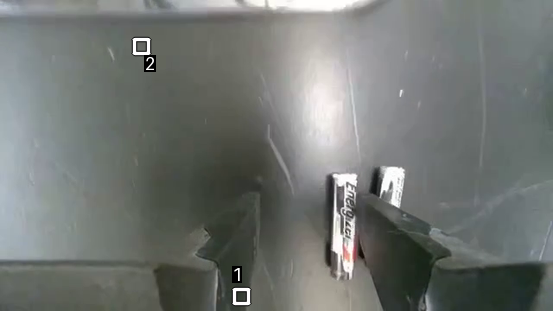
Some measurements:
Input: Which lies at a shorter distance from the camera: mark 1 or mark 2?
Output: Mark 1.
